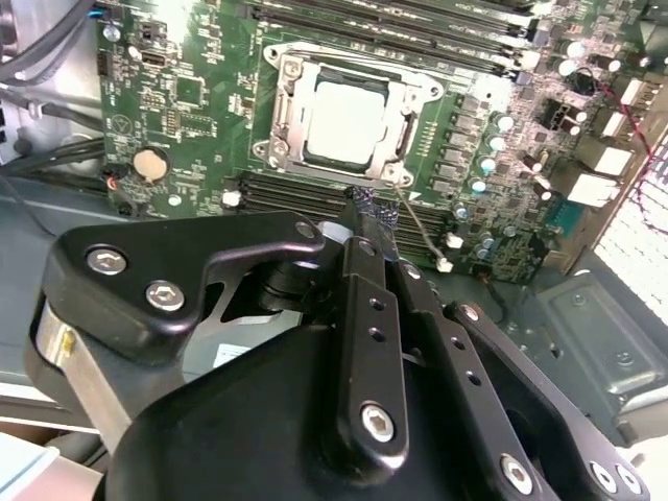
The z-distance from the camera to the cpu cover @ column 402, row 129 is 24.6 centimetres.
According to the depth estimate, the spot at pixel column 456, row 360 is 8.5 centimetres from the camera.
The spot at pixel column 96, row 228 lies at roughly 7.8 centimetres from the camera.
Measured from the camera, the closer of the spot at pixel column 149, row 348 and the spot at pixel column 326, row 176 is the spot at pixel column 149, row 348.
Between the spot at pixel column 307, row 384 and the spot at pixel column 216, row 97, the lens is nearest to the spot at pixel column 307, row 384.
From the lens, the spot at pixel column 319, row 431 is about 6.5 centimetres away.
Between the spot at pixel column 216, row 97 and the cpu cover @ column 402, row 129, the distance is 11.1 centimetres.
